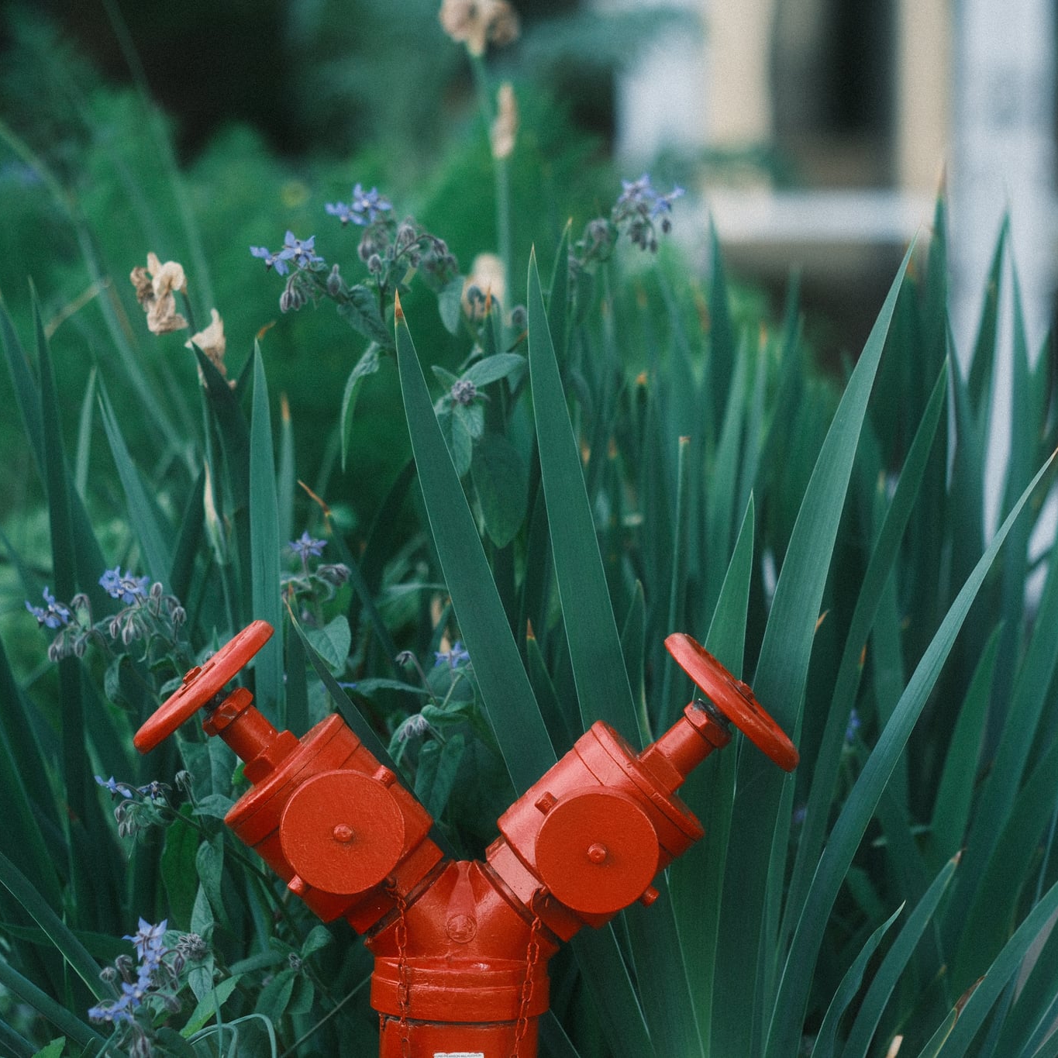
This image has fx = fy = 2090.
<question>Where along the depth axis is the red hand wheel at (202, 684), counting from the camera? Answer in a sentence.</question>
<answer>It's roughly 1.43 m from the lens.</answer>
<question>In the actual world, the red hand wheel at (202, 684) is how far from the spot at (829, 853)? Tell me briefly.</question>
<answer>0.47 m</answer>
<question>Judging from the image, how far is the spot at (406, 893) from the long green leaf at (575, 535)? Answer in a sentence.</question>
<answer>It's about 0.28 m.</answer>
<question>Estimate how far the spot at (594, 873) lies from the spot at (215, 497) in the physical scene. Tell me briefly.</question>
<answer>Around 0.50 m.</answer>
